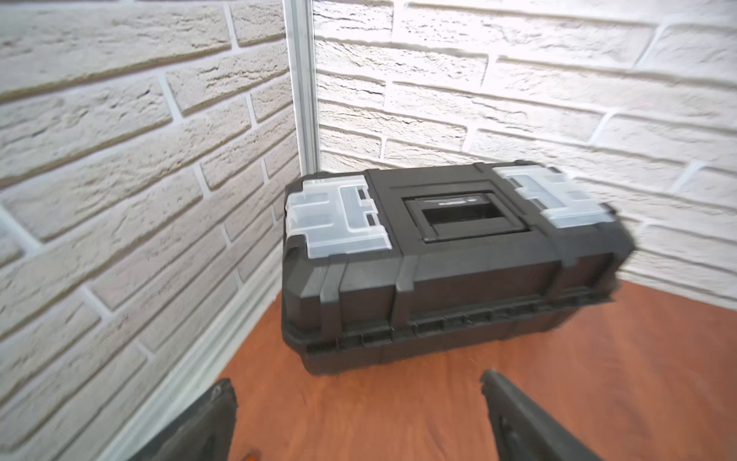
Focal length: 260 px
How far the fingers are from the black plastic toolbox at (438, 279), in m? -> 0.172 meters
